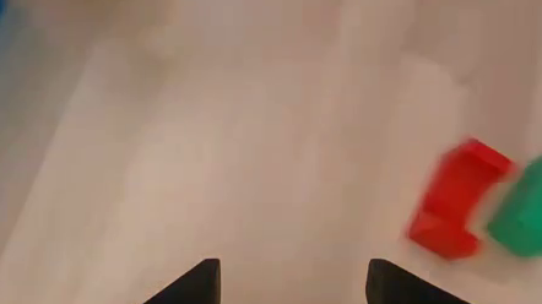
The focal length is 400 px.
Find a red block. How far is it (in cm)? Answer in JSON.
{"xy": [472, 166], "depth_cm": 22.5}
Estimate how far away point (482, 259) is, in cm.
23.6
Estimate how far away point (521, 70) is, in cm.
26.7
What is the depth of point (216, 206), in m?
0.227
